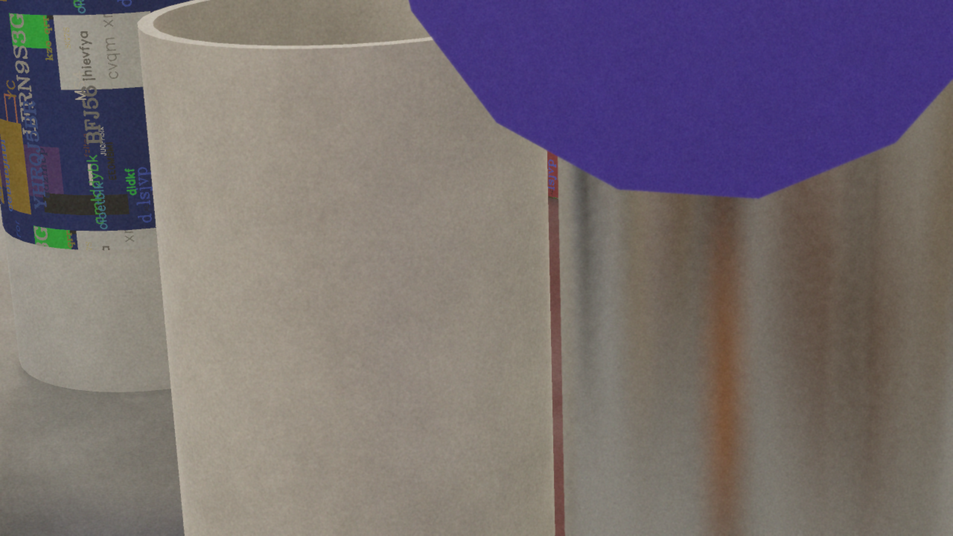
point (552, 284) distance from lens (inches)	21.3
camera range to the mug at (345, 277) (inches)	12.5
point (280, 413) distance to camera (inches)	12.9
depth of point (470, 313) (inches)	12.9
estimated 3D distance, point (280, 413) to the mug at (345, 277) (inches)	1.2
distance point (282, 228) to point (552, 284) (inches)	9.2
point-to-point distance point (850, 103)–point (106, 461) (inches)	11.6
